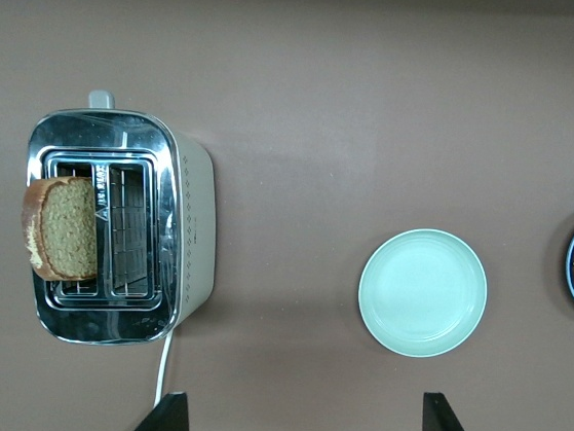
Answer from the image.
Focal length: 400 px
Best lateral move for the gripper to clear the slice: right.
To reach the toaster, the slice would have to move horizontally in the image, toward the right.
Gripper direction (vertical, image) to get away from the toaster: down.
